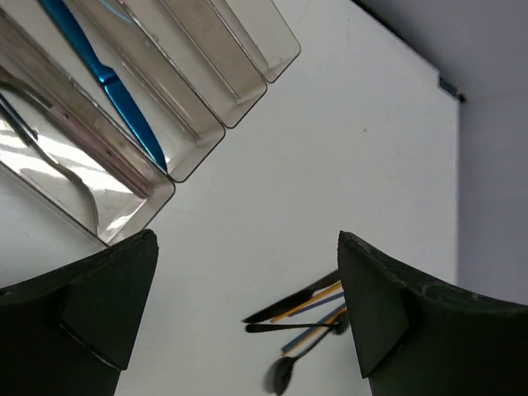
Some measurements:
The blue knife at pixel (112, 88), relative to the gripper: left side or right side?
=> left
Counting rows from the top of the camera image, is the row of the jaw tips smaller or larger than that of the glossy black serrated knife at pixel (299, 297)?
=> smaller
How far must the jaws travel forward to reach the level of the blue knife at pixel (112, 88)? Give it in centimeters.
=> 20.3 cm
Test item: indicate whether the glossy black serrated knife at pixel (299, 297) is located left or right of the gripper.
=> right
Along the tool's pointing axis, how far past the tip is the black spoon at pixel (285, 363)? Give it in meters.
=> 0.023 m
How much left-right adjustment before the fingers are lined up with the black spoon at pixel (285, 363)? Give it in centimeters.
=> right by 4.1 cm
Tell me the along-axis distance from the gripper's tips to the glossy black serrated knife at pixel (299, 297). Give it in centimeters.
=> 10.4 cm
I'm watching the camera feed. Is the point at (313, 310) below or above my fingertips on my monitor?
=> below
